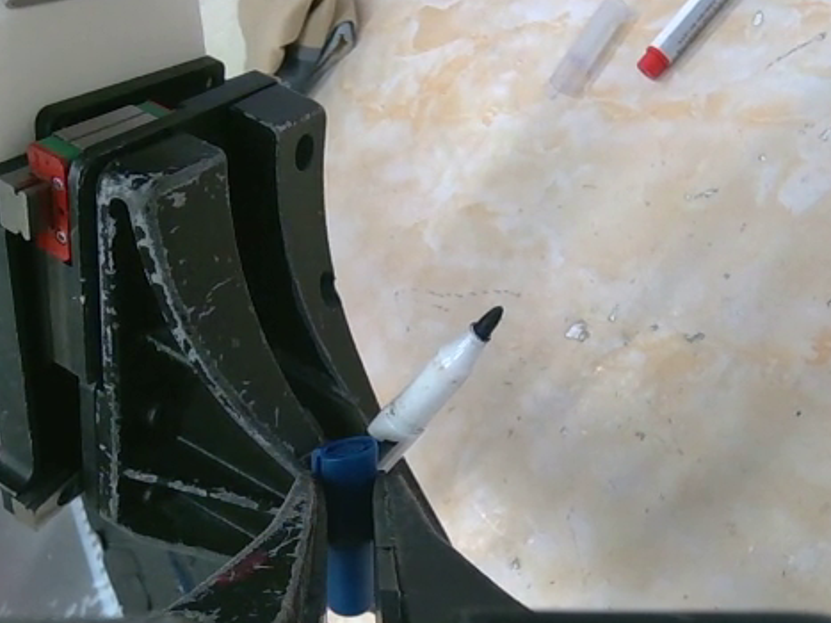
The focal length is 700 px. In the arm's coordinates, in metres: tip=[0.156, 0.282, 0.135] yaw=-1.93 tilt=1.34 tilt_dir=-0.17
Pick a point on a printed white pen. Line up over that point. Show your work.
Printed white pen: pixel (403, 420)
Where the gripper would land: (594, 565)
Error right in the image ~ 0.013 m (as if seen from straight overhead; perspective puts the point's pixel left of the landing spot)
Error up in the image ~ 0.013 m
Image right, in the arm's axes = (cos(yaw), sin(yaw)) = (cos(-1.93), sin(-1.93)) = (-0.352, -0.936)
Image up, in the arm's axes = (-sin(yaw), cos(yaw)) = (0.936, -0.352)
Move = error right * image right + error up * image up = 0.013 * (-0.352, -0.936) + 0.013 * (0.936, -0.352) = (0.008, -0.017) m
Goal = tip + move = (0.156, 0.282) + (0.008, -0.017) = (0.164, 0.265) m
Distance to move = sqrt(0.008**2 + (-0.017)**2) = 0.019 m
Lined up to begin with (within 0.02 m)? 0.019 < 0.02, so yes
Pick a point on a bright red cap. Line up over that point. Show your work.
Bright red cap: pixel (652, 64)
Where the gripper would land: (594, 565)
Error right in the image ~ 0.055 m
Error up in the image ~ 0.182 m
Image right, in the arm's axes = (cos(yaw), sin(yaw)) = (cos(-1.93), sin(-1.93)) = (-0.352, -0.936)
Image up, in the arm's axes = (-sin(yaw), cos(yaw)) = (0.936, -0.352)
Move = error right * image right + error up * image up = 0.055 * (-0.352, -0.936) + 0.182 * (0.936, -0.352) = (0.151, -0.116) m
Goal = tip + move = (0.156, 0.282) + (0.151, -0.116) = (0.307, 0.166) m
Distance to move = sqrt(0.151**2 + (-0.116)**2) = 0.190 m
Lined up to begin with (within 0.02 m)? 0.190 >= 0.02, so no
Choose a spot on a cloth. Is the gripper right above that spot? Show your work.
Cloth: pixel (296, 8)
Where the gripper would land: (594, 565)
Error right in the image ~ -0.112 m
Error up in the image ~ 0.312 m
Image right, in the arm's axes = (cos(yaw), sin(yaw)) = (cos(-1.93), sin(-1.93)) = (-0.352, -0.936)
Image up, in the arm's axes = (-sin(yaw), cos(yaw)) = (0.936, -0.352)
Move = error right * image right + error up * image up = -0.112 * (-0.352, -0.936) + 0.312 * (0.936, -0.352) = (0.331, -0.005) m
Goal = tip + move = (0.156, 0.282) + (0.331, -0.005) = (0.487, 0.277) m
Distance to move = sqrt(0.331**2 + (-0.005)**2) = 0.331 m
Lined up (within 0.02 m)? 0.331 >= 0.02, so no
